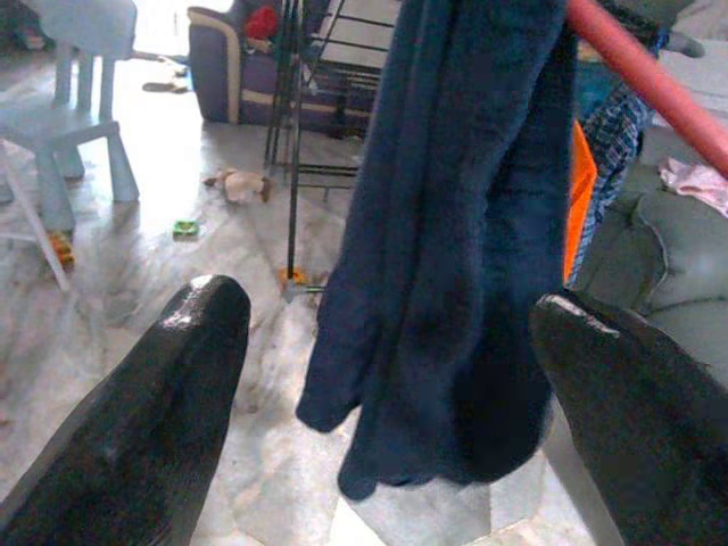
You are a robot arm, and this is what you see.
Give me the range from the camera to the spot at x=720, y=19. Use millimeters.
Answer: Approximately 1026 millimeters.
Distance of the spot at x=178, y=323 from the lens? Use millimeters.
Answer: Approximately 76 millimeters.
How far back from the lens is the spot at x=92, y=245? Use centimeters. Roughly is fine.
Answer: Approximately 123 centimeters.
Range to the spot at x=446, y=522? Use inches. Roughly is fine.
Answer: Approximately 33 inches.
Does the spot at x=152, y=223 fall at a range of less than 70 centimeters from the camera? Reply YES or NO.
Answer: NO.
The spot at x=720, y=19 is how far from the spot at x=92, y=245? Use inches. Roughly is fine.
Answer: Approximately 64 inches.
